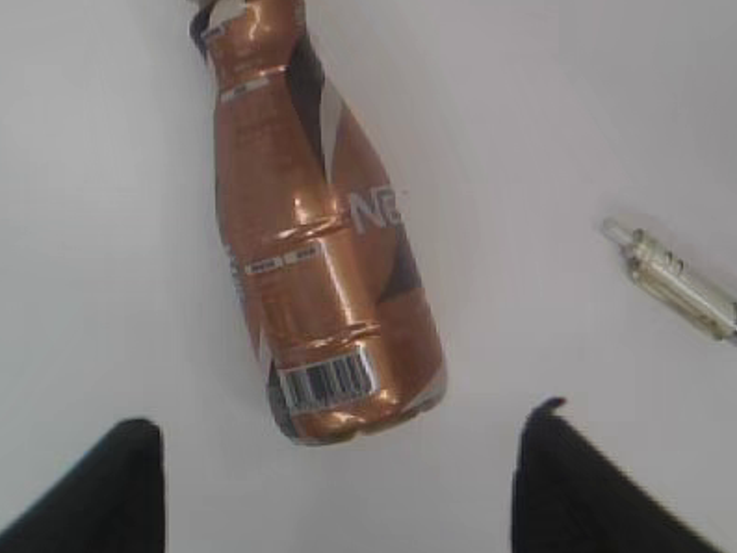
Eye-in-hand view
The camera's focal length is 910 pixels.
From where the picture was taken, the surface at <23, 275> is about 304 millimeters away.
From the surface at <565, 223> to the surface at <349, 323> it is 106 millimeters.
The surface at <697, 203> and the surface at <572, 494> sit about 263 millimeters from each other.
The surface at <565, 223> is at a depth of 331 millimeters.
